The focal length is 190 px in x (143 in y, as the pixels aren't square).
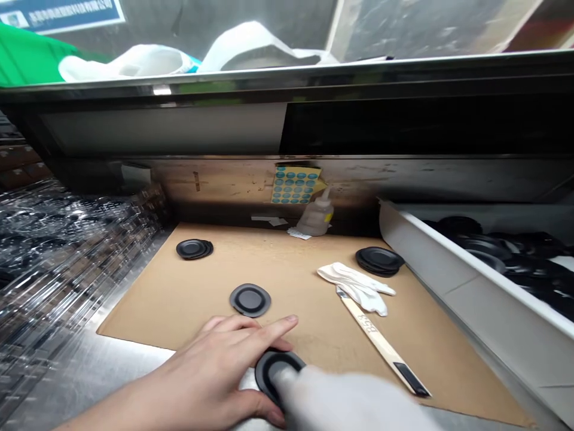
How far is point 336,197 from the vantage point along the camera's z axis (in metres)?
0.514

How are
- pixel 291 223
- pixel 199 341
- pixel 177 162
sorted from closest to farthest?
1. pixel 199 341
2. pixel 177 162
3. pixel 291 223

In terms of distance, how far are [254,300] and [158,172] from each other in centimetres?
41.4

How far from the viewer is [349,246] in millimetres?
487

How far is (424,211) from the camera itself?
22.45 inches

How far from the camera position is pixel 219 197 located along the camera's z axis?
473 mm

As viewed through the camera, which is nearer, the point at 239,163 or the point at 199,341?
the point at 199,341

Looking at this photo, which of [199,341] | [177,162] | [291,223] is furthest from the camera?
[291,223]

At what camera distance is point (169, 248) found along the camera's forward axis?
1.193 ft

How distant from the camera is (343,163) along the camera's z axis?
44.4 cm

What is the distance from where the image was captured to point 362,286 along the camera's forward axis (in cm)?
36.3

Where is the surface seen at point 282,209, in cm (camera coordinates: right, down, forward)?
(-1.4, -2.1, 53.0)

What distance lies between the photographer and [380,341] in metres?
0.301

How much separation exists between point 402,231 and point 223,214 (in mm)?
394

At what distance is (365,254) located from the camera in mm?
434

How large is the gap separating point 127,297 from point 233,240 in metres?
0.249

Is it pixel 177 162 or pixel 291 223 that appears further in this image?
pixel 291 223

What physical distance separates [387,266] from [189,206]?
469mm

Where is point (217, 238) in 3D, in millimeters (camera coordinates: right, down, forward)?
(-161, 75, 426)

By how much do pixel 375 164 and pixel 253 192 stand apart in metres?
0.257

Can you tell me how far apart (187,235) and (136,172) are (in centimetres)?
23.6

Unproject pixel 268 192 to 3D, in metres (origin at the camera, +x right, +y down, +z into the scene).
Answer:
(-0.044, -0.075, 0.469)

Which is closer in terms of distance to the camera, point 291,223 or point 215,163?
point 215,163
